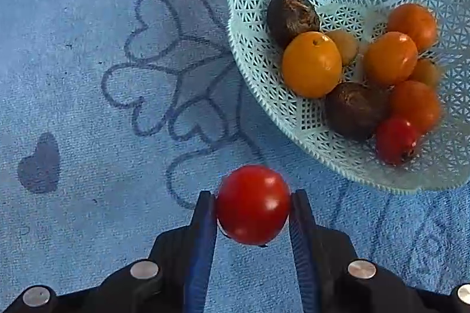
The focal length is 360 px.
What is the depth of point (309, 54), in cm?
20.7
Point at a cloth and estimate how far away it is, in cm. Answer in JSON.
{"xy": [9, 104], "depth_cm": 19.9}
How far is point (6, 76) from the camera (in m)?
0.205
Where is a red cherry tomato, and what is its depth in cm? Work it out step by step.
Pixel: (254, 199)
Edge pixels: (252, 165), (252, 244)
Size in the image = 244 - 165 = 79 px
Physical size ≈ 2.7 cm
Depth = focal length · physical size / size in the image = 360 · 2.7 / 79 = 12.3 cm
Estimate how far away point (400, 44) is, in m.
0.228
